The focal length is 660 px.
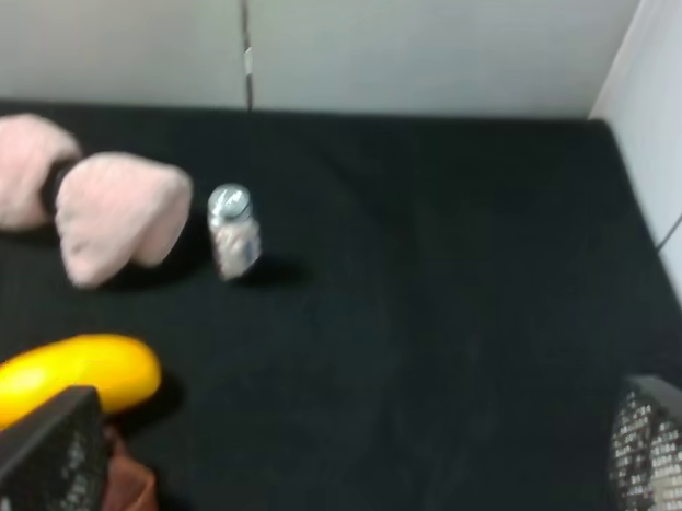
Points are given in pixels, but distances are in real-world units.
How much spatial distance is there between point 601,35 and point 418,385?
42.4 centimetres

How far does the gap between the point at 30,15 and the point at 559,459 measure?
2.028ft

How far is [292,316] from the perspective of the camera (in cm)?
55.8

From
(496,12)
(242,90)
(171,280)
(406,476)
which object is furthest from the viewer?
(242,90)

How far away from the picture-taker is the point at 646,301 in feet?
1.96

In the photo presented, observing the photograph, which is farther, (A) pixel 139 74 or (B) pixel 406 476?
(A) pixel 139 74

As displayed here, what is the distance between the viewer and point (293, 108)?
2.427 ft

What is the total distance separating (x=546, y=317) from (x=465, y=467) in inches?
6.41

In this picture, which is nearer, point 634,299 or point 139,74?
point 634,299

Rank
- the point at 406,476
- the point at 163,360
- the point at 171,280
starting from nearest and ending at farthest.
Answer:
1. the point at 406,476
2. the point at 163,360
3. the point at 171,280

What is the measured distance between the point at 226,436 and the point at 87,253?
0.19 meters

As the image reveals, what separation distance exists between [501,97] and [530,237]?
0.633 ft

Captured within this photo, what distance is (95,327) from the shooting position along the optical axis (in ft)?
1.76

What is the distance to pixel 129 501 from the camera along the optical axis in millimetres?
415

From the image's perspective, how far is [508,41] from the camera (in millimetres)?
690

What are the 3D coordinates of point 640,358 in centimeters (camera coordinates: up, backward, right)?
(-8.6, -56.0, 25.2)

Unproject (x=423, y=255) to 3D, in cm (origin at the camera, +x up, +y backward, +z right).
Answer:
(0.0, -61.4, 7.6)

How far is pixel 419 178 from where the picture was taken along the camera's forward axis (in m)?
0.68

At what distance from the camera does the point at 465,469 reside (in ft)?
1.59

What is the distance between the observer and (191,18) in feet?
2.13

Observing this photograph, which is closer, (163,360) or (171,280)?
(163,360)

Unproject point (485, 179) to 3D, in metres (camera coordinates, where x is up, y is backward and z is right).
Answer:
(0.078, -0.684, 0.149)

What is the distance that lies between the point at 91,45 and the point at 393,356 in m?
0.43
